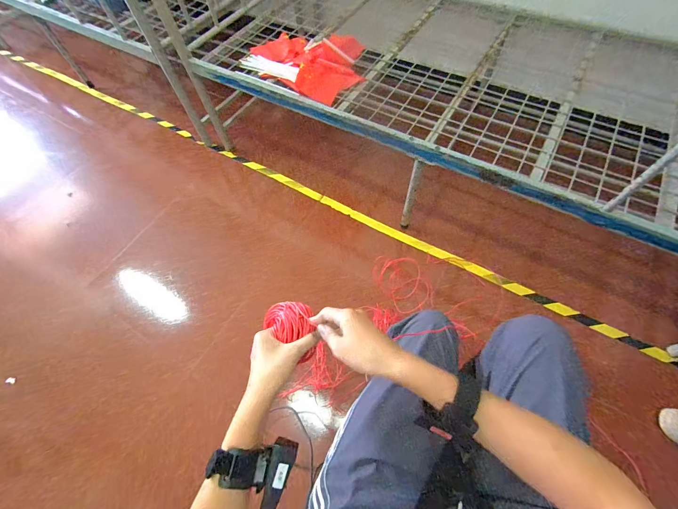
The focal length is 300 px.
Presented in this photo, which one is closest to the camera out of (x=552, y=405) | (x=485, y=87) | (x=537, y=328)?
(x=552, y=405)

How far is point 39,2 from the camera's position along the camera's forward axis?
5.138ft

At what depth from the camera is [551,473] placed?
0.866ft

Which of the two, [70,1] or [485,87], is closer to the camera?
[485,87]

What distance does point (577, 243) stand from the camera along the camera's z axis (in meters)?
1.271

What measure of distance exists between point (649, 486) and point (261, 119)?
2.089 meters

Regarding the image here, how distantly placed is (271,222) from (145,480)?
3.545 feet

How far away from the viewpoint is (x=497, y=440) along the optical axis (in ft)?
0.941

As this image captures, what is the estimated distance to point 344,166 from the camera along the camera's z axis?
1538mm

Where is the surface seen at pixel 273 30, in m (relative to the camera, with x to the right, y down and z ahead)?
(-0.267, -0.918, 1.242)

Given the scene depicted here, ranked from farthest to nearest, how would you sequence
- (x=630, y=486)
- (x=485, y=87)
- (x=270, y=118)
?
(x=270, y=118), (x=485, y=87), (x=630, y=486)

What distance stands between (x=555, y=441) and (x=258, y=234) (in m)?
1.389

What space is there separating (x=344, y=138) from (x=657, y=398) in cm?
155.7

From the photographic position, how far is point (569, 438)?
0.281 meters

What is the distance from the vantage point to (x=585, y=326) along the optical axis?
109.1 centimetres

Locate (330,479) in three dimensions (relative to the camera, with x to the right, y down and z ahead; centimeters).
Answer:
(-1.2, 32.2, 43.5)

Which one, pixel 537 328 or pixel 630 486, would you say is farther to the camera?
pixel 537 328

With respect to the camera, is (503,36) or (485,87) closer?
(485,87)

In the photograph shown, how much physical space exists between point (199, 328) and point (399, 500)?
3.245 feet

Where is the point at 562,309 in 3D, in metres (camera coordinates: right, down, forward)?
(0.808, 0.198, 1.093)

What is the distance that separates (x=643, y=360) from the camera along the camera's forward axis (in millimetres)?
1024

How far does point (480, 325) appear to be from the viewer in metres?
1.155

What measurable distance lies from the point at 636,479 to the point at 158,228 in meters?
2.043
